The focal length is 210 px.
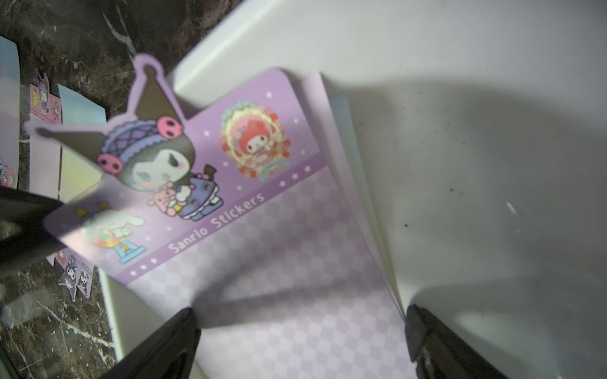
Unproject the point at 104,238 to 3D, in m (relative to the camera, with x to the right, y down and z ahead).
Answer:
(-0.073, 0.015, 0.079)

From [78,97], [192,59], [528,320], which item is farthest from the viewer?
[78,97]

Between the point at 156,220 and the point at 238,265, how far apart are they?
0.036 metres

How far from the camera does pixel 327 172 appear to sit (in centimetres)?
8.3

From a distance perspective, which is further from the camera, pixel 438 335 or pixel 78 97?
pixel 78 97

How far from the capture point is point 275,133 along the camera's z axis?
0.072 m

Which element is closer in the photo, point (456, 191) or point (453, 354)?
point (453, 354)

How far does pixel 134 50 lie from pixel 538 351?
11.73 inches

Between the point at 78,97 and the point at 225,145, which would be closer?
the point at 225,145

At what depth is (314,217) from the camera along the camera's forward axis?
9.0cm

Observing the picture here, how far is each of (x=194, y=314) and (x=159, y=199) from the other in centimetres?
5.0

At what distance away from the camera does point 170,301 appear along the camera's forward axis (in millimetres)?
94

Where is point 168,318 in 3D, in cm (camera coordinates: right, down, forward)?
(-6.0, 5.2, 9.6)

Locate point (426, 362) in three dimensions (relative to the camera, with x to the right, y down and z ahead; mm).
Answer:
(47, 59, 80)

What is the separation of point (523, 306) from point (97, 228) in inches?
6.34

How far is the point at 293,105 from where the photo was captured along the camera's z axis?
0.069m

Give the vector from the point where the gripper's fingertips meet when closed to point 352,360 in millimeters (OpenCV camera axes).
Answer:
(25, 23, 6)

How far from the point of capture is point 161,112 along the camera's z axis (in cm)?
6.2

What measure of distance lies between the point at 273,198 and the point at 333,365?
0.082 metres

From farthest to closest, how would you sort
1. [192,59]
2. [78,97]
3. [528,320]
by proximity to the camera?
[78,97] → [528,320] → [192,59]

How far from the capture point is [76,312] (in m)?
0.266

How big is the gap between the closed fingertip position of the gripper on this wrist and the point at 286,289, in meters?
0.012

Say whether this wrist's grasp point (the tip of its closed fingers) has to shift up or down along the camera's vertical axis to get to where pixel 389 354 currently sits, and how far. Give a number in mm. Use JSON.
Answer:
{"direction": "down", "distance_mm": 18}

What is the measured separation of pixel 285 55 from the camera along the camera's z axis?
2.38 inches

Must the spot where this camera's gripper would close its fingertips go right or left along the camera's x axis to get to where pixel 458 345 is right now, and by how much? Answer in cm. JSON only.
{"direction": "right", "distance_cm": 5.1}

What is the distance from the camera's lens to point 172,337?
0.075m
